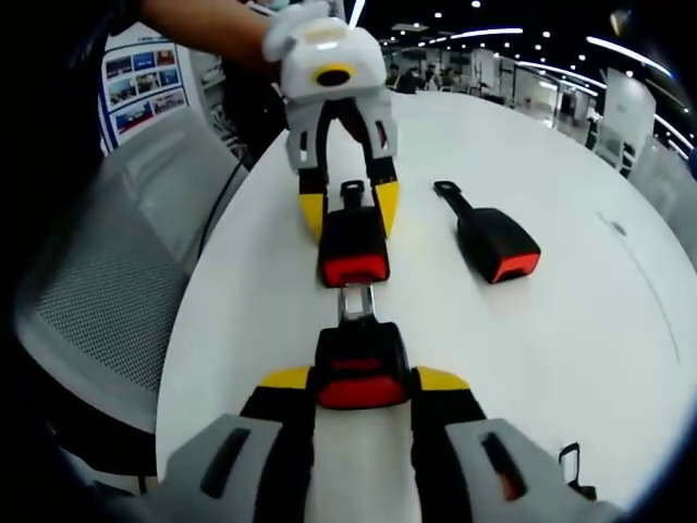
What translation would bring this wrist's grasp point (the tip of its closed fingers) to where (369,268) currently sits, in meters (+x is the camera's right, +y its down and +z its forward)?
(0.005, -0.061, 0.030)

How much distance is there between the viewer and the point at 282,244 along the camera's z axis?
8.35 inches

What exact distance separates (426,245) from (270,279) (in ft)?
0.443

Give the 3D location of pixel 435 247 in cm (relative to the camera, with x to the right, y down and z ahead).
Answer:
(6.6, -1.6, 18.7)

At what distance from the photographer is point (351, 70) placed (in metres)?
0.115

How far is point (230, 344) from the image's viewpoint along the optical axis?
145 mm

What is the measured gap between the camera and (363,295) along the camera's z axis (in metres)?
0.156

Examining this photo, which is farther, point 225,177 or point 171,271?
point 225,177

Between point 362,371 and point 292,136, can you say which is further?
point 292,136

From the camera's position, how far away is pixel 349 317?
0.467 ft

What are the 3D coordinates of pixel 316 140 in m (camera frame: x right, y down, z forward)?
(-0.034, -0.106, 0.169)

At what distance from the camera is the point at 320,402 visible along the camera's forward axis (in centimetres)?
10.4

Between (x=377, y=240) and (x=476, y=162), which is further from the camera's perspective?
(x=476, y=162)

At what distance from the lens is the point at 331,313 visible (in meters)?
0.157

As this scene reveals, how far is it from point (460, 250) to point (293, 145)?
168mm

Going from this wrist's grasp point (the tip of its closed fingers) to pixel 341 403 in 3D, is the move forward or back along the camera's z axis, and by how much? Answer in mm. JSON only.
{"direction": "back", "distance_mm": 23}

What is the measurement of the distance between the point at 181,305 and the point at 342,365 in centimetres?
17.8

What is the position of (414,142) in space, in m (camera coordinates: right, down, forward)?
(0.108, -0.235, 0.377)

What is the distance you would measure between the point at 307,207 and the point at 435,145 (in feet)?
0.996

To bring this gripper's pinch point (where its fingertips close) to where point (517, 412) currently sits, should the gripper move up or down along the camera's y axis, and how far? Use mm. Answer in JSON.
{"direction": "down", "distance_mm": 25}

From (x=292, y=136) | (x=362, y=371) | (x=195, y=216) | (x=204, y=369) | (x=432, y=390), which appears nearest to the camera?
(x=432, y=390)

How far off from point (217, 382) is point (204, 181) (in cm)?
32.5

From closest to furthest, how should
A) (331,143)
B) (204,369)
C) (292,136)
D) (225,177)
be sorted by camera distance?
(204,369)
(292,136)
(225,177)
(331,143)

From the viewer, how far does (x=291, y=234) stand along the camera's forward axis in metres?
0.221

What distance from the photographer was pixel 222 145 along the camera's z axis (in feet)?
1.077

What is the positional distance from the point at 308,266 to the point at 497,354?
0.157 metres

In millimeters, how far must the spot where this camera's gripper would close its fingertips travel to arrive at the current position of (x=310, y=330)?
46
